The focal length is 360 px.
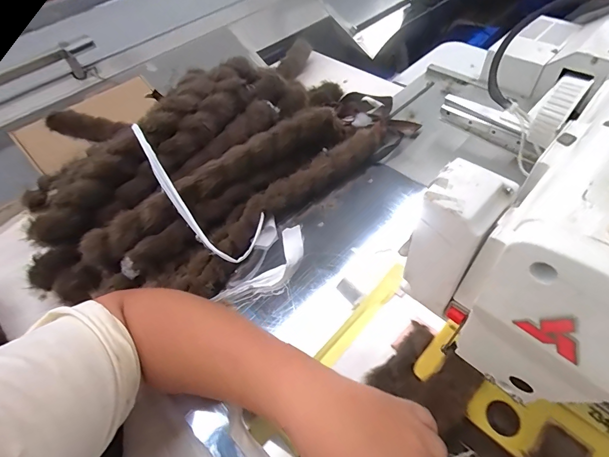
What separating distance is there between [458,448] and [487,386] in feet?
0.227

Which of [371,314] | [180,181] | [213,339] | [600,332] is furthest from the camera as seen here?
[180,181]

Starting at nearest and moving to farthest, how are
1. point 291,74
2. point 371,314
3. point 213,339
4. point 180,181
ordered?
1. point 213,339
2. point 371,314
3. point 180,181
4. point 291,74

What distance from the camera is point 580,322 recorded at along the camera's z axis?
19.6cm

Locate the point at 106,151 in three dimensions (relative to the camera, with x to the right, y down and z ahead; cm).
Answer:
(-26.8, -10.5, 48.2)

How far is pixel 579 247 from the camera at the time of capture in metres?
0.183

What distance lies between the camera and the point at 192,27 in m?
1.126

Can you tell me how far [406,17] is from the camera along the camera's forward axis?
131.9cm

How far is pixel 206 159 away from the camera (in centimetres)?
51.8

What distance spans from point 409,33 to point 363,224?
38.41 inches

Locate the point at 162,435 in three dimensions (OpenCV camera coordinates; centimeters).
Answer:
(-15.5, 22.6, 38.9)

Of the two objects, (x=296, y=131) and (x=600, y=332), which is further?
(x=296, y=131)

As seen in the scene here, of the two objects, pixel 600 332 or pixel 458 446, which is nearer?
pixel 600 332

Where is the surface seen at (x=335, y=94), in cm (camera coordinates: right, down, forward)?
(6.4, -27.2, 72.4)

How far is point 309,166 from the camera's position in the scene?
22.20 inches

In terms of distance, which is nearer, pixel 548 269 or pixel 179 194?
pixel 548 269

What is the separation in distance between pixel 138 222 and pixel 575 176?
0.446 m

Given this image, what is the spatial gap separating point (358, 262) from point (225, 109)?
0.296 metres

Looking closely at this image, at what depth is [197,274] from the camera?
0.461 m

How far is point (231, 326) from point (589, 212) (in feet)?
0.902

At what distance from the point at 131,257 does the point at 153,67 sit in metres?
0.820

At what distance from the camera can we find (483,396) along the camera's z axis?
1.195 ft

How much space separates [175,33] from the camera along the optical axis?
112.3 centimetres
